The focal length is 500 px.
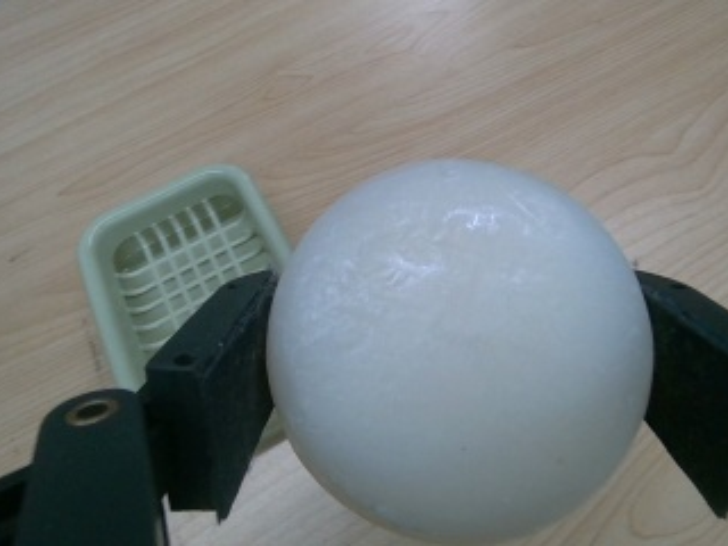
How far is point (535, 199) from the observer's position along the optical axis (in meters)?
0.08

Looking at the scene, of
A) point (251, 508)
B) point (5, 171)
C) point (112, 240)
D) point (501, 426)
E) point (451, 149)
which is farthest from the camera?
point (5, 171)

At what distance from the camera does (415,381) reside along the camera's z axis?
0.07 metres

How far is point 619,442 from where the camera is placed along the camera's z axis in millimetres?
72

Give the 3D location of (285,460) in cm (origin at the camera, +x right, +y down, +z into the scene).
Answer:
(-3.3, 8.0, 21.2)

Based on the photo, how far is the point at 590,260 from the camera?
74 mm

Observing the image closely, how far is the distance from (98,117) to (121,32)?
6.9 cm

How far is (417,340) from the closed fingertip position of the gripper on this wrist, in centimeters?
4.3

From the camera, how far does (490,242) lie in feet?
0.24

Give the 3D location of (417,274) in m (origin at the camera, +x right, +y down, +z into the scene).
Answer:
(0.008, 0.000, 0.073)

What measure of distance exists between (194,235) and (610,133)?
0.739 feet

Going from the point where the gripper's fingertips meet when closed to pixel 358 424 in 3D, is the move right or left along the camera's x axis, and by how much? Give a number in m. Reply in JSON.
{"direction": "left", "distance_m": 0.018}

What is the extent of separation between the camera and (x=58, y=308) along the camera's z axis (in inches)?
9.92

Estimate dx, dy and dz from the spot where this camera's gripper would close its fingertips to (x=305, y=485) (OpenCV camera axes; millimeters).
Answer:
(-41, 81, 94)

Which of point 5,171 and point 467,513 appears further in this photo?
point 5,171

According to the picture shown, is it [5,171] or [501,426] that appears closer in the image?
[501,426]

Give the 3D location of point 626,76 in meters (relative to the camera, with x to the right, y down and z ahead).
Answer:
(0.154, -0.115, 0.277)

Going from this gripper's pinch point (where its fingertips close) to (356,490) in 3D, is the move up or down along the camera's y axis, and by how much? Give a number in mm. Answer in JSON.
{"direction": "down", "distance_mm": 24}

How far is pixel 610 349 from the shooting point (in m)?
0.07

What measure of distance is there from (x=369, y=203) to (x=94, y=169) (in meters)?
0.26

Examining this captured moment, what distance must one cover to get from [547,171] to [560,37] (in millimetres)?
101

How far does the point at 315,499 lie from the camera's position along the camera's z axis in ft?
0.67

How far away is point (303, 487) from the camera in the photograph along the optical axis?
207mm

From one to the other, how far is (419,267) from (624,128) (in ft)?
0.81

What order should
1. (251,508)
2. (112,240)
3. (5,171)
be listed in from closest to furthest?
(251,508) → (112,240) → (5,171)

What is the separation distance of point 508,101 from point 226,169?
0.16 metres

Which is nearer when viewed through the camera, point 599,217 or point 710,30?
point 599,217
